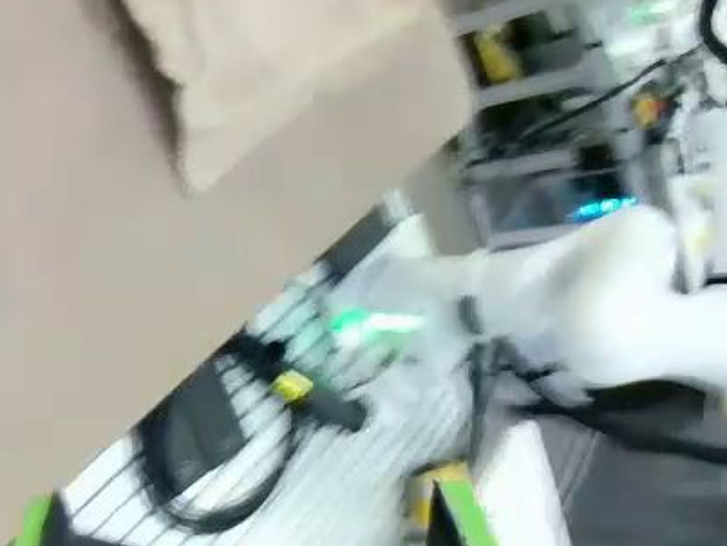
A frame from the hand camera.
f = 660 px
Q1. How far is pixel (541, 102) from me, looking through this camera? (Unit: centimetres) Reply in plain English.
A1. The range from the camera to pixel (541, 102) is 238.9 centimetres.

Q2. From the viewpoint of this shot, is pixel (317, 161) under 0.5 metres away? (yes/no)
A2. No.

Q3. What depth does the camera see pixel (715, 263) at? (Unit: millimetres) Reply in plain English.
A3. The depth of pixel (715, 263) is 2306 millimetres.

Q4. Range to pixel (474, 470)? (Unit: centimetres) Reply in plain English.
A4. Looking through the camera, pixel (474, 470) is about 104.9 centimetres away.

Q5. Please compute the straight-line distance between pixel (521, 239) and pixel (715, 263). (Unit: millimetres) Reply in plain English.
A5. Between pixel (521, 239) and pixel (715, 263), the distance is 794 millimetres.

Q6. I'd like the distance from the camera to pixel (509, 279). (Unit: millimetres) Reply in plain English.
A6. The distance from the camera to pixel (509, 279) is 781 millimetres.

